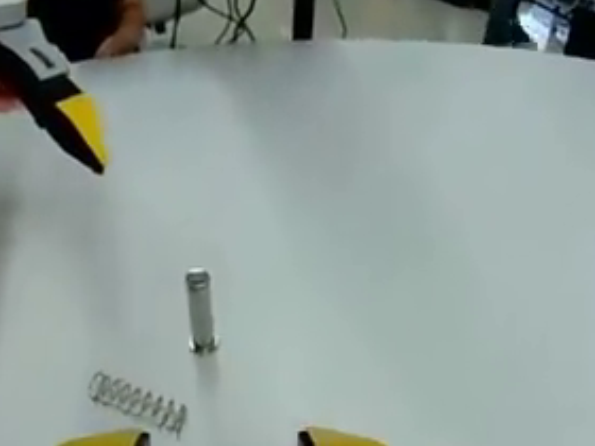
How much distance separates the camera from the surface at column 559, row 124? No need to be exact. 0.53 meters.
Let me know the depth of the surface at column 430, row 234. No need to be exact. 0.33 meters.
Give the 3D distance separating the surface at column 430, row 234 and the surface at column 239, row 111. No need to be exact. 0.23 meters.
